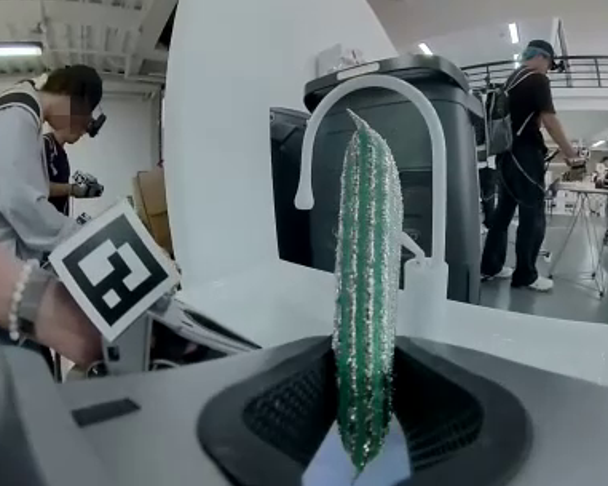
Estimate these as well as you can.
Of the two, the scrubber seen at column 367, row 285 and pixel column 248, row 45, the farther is pixel column 248, row 45.
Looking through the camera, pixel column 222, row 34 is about 20.0 in away.
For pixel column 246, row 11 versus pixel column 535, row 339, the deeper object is pixel column 246, row 11.
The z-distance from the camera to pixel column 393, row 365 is 3.4 in.
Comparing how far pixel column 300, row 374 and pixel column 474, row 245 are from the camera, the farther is pixel column 474, row 245.
